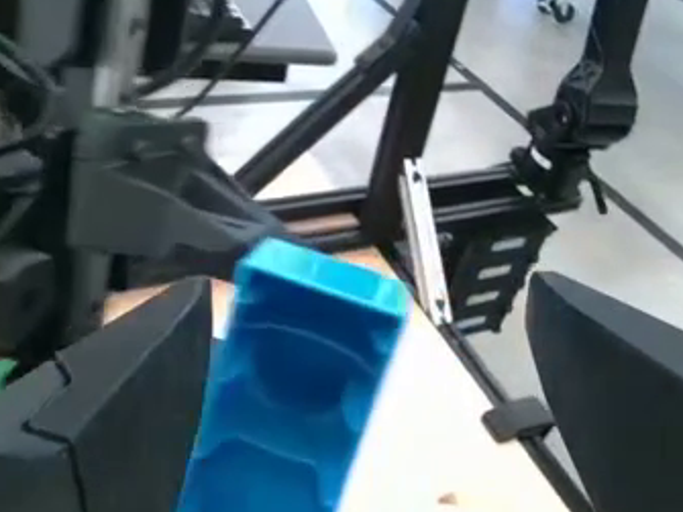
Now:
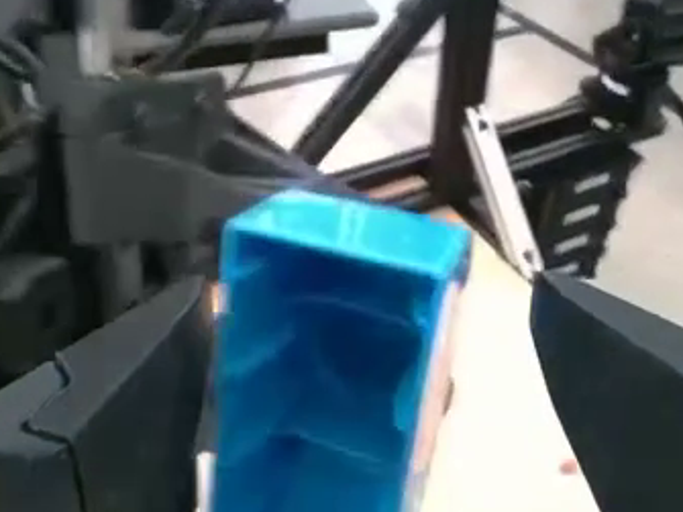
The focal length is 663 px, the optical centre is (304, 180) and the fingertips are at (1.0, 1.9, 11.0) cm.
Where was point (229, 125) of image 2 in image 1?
[205, 166]
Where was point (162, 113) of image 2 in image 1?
[155, 149]
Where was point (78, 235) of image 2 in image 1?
[70, 238]
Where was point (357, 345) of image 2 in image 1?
[307, 371]
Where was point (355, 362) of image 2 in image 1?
[302, 384]
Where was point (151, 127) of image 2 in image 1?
[145, 160]
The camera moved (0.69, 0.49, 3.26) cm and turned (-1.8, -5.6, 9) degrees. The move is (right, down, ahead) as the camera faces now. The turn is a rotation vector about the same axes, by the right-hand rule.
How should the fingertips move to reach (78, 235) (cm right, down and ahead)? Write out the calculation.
Match in image 1: (70, 238)
Lens distortion: small
Without the rotation = (70, 238) rotated by (1.8, 5.6, -9) degrees = (151, 246)
Shift in x = 151 - 78 = 73 px
Pixels from centre = 151 - 304 = -153 px
Depth = (focal length · move right - pixels from centre · move ahead) / shift = (663 · 0.69 - (-153) · 3.26) / 73 = (457.47 - (-498.78)) / 73 = 956.25 / 73 = 13.1 cm
Right of the camera = (x - centre x) · depth / focal length = (78 - 304) · 13.1 / 663 = -4.5 cm
Down from the camera = (y - centre y) · depth / focal length = (235 - 180) · 13.1 / 663 = 1.1 cm
Offset = (right, down, depth) - fingertips = (-4.5, 1.1, 13.1) - (1.0, 1.9, 11.0) = (-5.5, -0.8, 2.1) cm
Between the fingers? no
